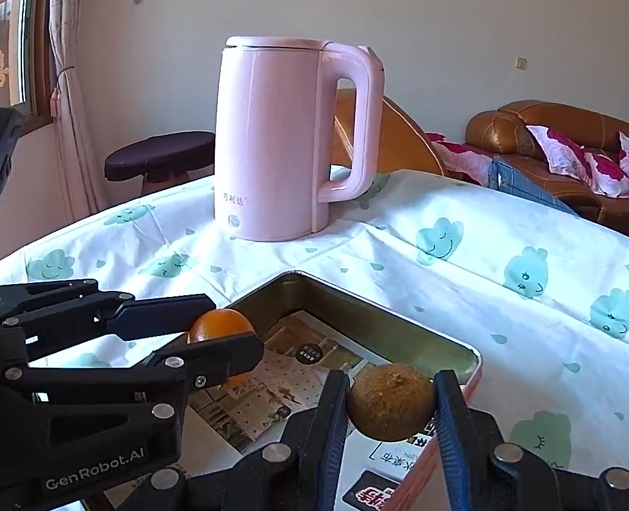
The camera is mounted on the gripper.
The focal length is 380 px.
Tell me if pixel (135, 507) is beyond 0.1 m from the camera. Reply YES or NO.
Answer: NO
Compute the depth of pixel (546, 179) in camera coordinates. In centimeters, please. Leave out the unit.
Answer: 161.3
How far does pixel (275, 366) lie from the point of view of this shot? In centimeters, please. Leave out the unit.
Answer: 24.7
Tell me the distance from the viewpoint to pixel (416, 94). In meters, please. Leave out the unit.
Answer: 2.155
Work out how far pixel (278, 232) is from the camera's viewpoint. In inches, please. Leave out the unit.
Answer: 16.0
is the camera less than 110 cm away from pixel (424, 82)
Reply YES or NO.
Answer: NO
